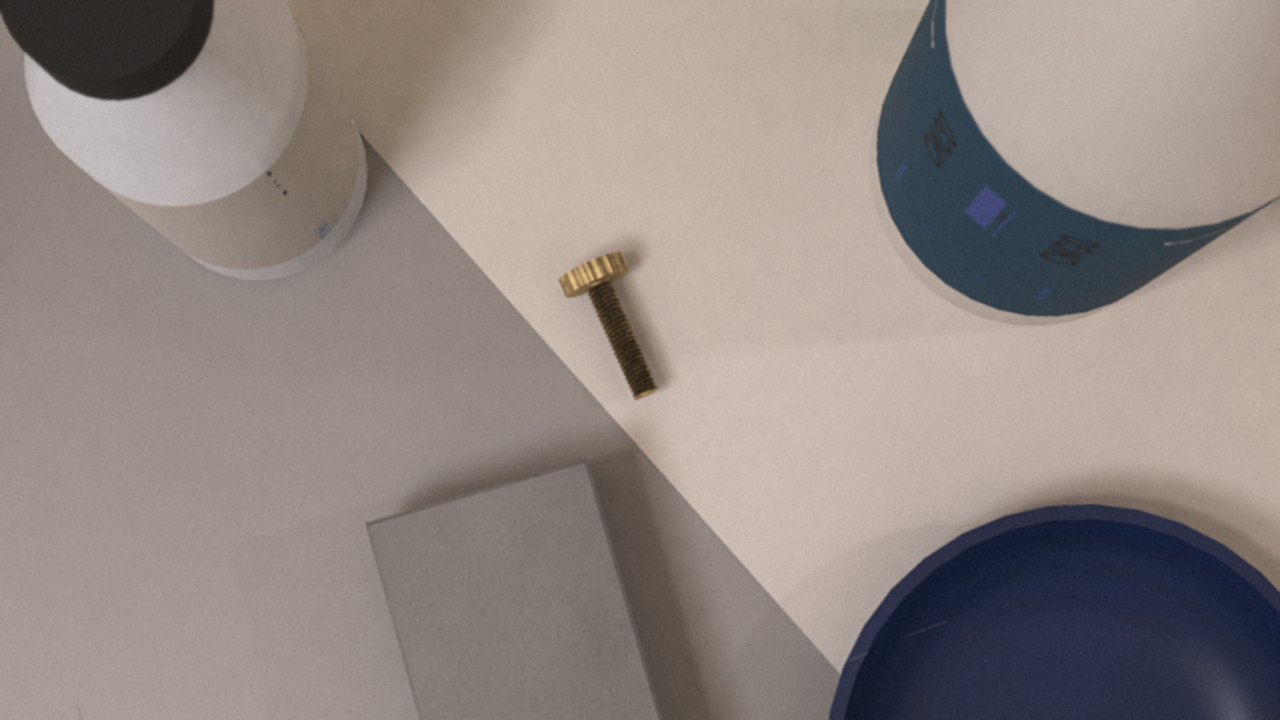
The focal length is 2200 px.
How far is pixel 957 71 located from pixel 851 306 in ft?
0.399

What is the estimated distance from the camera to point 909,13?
47.4 centimetres

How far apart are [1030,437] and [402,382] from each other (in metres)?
0.133

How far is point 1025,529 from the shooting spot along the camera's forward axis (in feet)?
1.448

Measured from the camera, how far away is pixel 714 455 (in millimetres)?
463

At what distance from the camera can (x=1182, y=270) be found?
46.8cm

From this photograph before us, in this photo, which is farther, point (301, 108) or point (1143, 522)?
point (1143, 522)

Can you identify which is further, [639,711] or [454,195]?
[454,195]

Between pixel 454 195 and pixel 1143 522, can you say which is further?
pixel 454 195

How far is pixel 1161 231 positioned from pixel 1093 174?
2.8cm

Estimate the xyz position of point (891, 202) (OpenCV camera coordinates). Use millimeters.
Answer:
(51, -32, 447)

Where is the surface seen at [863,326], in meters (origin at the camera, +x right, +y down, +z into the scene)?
(0.047, -0.007, 0.466)

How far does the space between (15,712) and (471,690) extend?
0.331 ft

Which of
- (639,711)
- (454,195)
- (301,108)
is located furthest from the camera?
(454,195)

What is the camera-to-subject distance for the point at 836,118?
1.546 ft

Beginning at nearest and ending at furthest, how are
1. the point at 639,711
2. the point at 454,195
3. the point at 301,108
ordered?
the point at 301,108 < the point at 639,711 < the point at 454,195

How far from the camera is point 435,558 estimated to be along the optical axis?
1.420 feet

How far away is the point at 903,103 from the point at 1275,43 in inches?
4.47

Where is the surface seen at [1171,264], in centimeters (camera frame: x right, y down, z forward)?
(9.7, -1.7, 40.2)

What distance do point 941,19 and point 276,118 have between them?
4.40 inches

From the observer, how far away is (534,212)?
469 millimetres

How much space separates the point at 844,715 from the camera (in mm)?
436

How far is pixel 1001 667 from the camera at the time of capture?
0.454 metres
